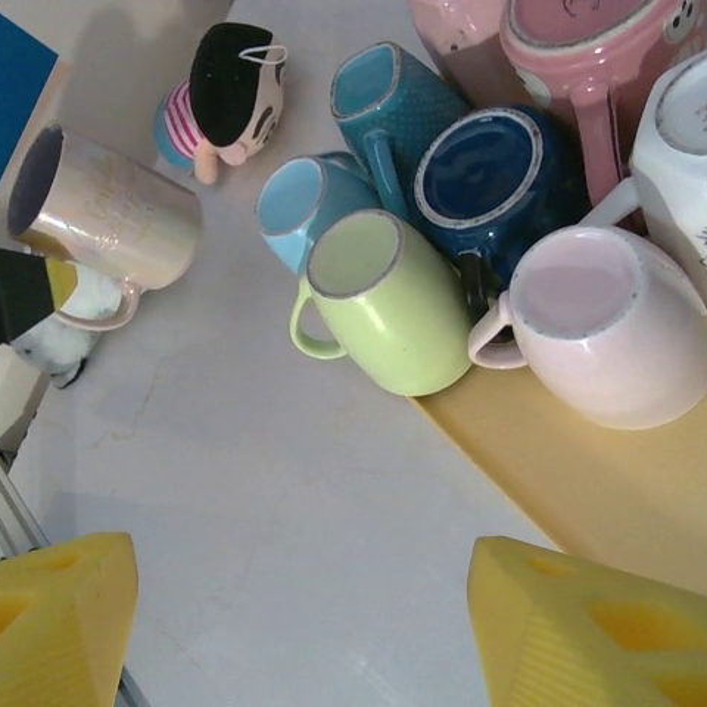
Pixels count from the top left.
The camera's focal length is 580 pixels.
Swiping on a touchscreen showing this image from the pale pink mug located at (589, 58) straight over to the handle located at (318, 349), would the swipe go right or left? left
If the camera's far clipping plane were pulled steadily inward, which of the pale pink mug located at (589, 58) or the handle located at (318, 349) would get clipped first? the handle
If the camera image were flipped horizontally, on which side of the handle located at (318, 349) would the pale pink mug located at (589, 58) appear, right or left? left
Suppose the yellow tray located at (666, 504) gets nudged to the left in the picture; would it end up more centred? yes
